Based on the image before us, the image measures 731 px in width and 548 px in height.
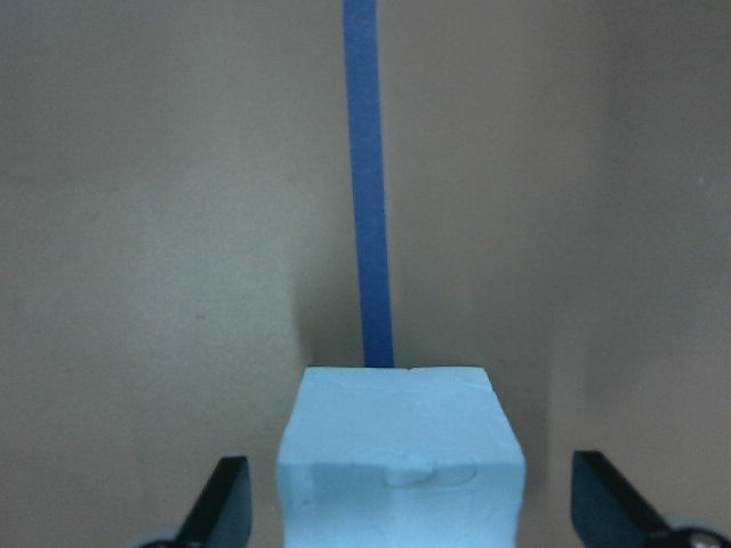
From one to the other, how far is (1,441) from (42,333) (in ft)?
0.155

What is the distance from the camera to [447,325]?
0.179 m

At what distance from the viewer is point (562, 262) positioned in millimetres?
173

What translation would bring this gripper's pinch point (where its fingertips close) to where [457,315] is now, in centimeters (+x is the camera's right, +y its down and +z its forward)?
(1.8, -4.4, 1.8)

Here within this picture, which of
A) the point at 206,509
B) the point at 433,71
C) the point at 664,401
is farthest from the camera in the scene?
the point at 664,401

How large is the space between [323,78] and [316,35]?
0.48 inches

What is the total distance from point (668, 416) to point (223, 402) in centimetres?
15.5

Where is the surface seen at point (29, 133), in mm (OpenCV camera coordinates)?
(-109, -45, 170)

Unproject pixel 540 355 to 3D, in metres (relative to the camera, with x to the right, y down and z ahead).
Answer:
(0.059, 0.028, 0.180)

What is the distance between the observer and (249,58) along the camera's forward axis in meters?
0.163

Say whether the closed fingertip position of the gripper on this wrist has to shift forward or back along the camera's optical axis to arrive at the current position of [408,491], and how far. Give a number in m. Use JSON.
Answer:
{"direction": "back", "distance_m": 0.035}

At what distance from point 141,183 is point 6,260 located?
5.6cm

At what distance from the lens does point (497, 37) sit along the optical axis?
159 millimetres

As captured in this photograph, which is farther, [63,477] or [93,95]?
[63,477]

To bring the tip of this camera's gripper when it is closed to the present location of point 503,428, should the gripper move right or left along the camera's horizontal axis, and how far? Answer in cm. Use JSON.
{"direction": "right", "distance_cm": 2.4}

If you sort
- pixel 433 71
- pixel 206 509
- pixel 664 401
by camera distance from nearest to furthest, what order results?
pixel 206 509, pixel 433 71, pixel 664 401

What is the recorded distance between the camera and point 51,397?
190mm

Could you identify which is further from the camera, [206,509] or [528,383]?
[528,383]

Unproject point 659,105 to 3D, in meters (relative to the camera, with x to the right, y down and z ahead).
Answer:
(0.089, -0.051, 0.161)

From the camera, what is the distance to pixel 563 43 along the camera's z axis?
0.158 m

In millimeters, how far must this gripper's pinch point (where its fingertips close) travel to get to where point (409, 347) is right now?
39

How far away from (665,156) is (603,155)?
0.019 m

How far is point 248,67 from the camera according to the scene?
0.163 metres

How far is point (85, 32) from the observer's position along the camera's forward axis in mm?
163

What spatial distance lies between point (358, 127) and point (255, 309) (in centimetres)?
6.9

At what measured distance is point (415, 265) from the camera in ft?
0.574
